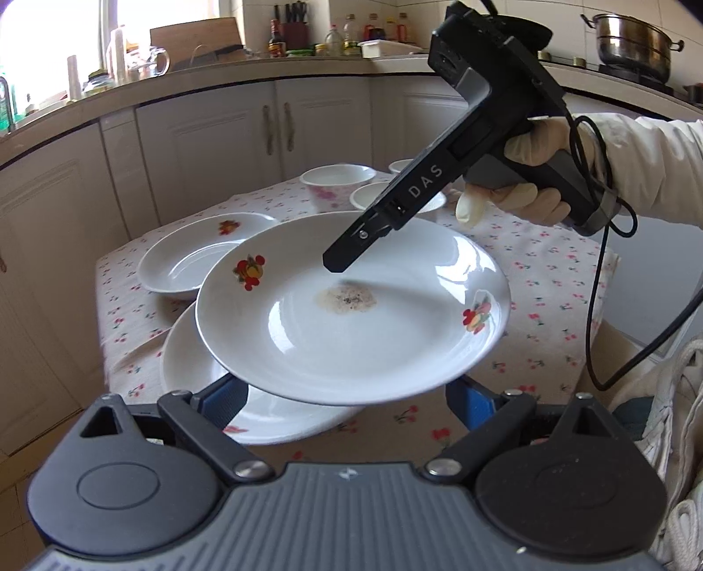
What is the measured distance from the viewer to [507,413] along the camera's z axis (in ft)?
0.26

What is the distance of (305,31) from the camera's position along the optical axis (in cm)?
104.9

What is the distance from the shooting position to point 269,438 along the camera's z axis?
0.17 meters

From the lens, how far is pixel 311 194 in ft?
1.50

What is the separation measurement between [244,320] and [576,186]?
0.24 metres

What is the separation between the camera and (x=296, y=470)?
59 millimetres

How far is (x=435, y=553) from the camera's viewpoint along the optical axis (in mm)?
38

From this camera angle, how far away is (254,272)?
8.17 inches

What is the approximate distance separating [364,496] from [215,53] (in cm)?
132.9

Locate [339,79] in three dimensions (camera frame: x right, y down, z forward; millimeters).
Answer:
(-27, -675, 867)

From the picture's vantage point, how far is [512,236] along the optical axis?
399 mm

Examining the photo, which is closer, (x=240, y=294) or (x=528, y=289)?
(x=240, y=294)

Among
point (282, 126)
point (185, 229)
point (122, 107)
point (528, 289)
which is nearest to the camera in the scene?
point (528, 289)

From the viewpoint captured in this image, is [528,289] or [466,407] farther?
[528,289]

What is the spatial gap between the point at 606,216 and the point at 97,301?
0.55 metres

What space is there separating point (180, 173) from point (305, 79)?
1.449 ft

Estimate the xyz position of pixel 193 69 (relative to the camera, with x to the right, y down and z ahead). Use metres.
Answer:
(-0.346, -0.506, 0.543)

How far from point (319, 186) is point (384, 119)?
74.6cm

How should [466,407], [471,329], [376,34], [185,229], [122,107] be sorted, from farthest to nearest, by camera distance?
1. [376,34]
2. [122,107]
3. [185,229]
4. [471,329]
5. [466,407]

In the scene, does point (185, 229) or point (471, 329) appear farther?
point (185, 229)

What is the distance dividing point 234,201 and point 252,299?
1.408ft

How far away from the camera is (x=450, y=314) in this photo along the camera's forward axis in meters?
0.18

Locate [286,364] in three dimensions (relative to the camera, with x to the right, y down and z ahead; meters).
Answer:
(-0.032, 0.035, 0.162)
